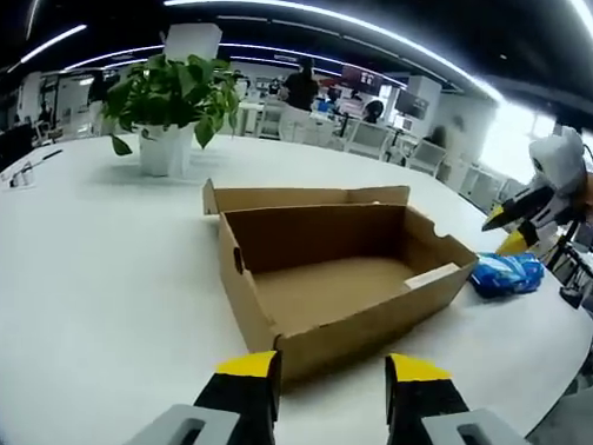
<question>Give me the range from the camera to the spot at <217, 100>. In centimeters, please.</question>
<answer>51</answer>
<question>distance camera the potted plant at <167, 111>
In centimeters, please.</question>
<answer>42</answer>
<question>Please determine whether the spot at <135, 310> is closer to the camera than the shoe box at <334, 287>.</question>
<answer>Yep</answer>
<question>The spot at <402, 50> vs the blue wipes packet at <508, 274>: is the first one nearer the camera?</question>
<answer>Nope</answer>
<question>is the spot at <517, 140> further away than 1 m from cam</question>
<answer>Yep</answer>
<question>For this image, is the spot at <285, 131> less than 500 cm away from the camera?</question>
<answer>Yep</answer>
